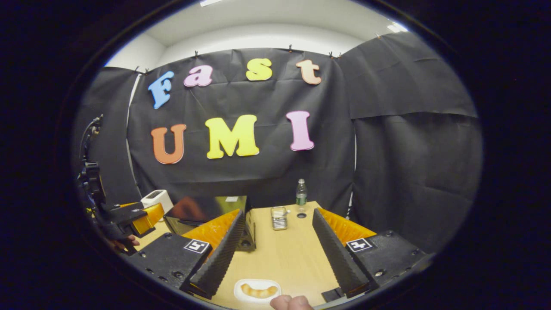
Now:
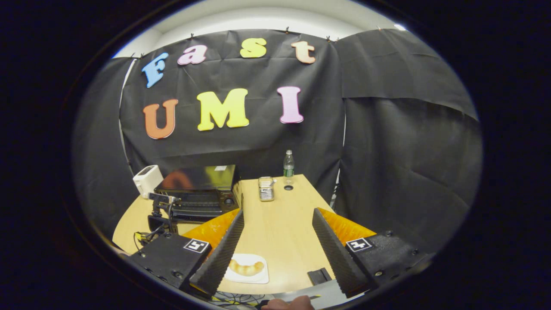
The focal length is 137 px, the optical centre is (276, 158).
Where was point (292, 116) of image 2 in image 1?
[303, 142]
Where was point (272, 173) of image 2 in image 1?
[284, 202]
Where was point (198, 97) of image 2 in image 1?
[206, 123]
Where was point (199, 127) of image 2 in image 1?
[209, 155]
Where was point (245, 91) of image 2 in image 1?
[254, 117]
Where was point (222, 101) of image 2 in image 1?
[231, 129]
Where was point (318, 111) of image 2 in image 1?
[329, 136]
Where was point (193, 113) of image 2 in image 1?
[202, 140]
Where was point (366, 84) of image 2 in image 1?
[373, 102]
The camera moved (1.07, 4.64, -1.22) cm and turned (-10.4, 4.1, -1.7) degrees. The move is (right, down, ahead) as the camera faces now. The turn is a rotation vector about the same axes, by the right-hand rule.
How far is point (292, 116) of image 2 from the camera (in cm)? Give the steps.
Match in image 1: (303, 142)
Lens distortion: too large to triangulate
Estimated depth ≈ 91.9 cm
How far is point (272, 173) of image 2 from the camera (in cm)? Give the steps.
Match in image 1: (284, 202)
Lens distortion: too large to triangulate
Estimated depth ≈ 101.2 cm
